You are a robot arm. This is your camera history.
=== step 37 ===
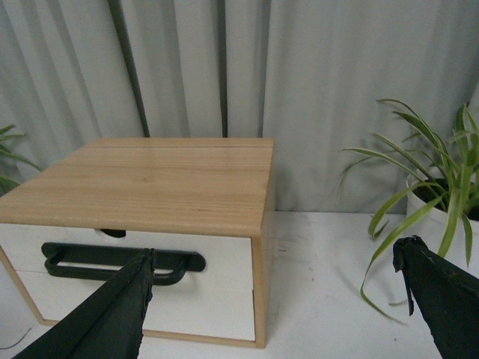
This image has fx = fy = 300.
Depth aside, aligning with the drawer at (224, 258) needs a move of 1.0 inches left and 6.6 inches down.
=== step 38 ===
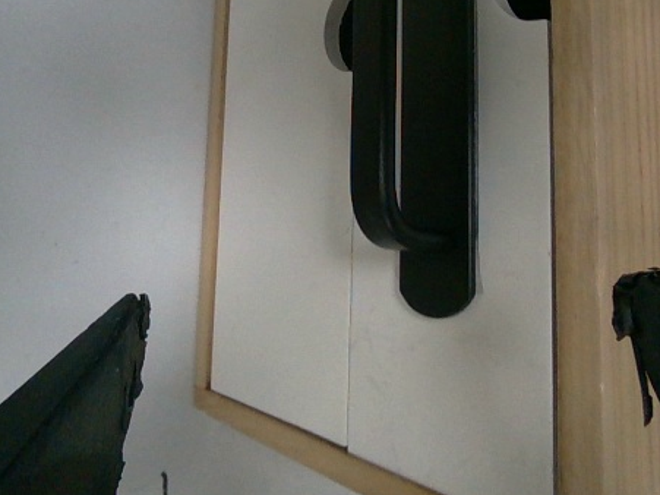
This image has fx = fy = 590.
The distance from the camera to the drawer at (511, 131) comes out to 6.8 inches.
